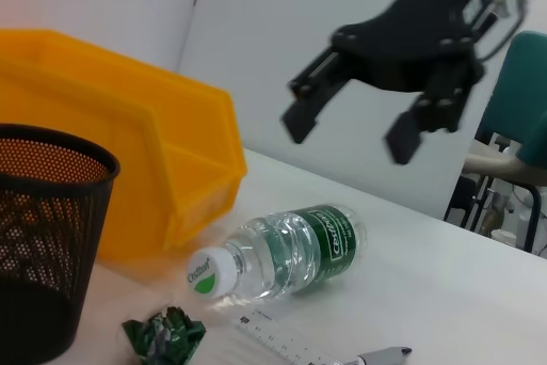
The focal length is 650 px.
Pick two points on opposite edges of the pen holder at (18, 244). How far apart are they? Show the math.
Physical size ≈ 12.9 cm
Edges: (37, 127), (37, 364)
Size in pixels = 364 - 127 = 237 px
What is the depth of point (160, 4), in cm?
79.0
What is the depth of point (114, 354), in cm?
36.8
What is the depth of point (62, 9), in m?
0.608
